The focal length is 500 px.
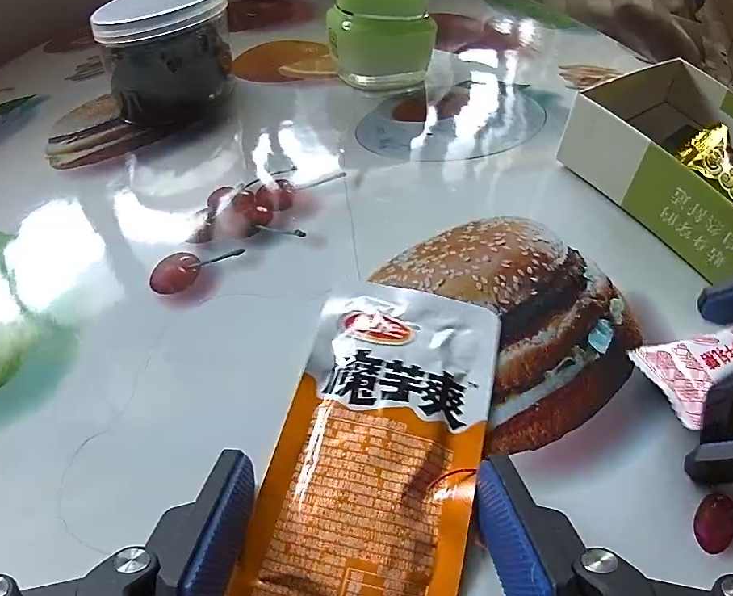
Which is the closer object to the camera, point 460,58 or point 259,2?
point 460,58

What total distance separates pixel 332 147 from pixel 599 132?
0.375ft

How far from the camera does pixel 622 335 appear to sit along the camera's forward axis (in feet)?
0.502

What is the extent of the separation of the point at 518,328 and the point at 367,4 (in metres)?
0.168

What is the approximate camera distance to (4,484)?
0.364 ft

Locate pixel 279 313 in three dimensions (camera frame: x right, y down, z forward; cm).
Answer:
(-2.7, 0.5, 15.3)

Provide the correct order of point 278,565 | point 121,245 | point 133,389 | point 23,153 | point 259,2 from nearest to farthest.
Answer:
1. point 278,565
2. point 133,389
3. point 121,245
4. point 23,153
5. point 259,2

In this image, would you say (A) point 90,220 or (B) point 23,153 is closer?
(A) point 90,220

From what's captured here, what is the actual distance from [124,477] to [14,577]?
4.7 cm

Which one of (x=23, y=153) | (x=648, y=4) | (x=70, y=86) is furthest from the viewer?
(x=648, y=4)

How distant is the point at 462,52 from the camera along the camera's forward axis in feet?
0.937

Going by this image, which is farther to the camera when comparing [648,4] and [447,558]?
[648,4]

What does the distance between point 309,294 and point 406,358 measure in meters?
0.039

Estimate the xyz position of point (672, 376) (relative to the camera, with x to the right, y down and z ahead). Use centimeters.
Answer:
(9.2, 2.2, 12.8)

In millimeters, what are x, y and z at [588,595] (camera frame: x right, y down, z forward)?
(38, 49, 66)

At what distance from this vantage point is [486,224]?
0.183 m

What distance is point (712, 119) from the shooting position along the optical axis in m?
0.246

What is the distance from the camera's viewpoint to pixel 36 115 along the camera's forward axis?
0.241 m

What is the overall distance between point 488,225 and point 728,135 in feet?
0.494

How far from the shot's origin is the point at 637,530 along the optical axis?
0.369ft

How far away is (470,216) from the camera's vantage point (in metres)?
0.185

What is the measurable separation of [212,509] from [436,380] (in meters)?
0.072

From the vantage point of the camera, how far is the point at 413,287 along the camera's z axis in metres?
0.162
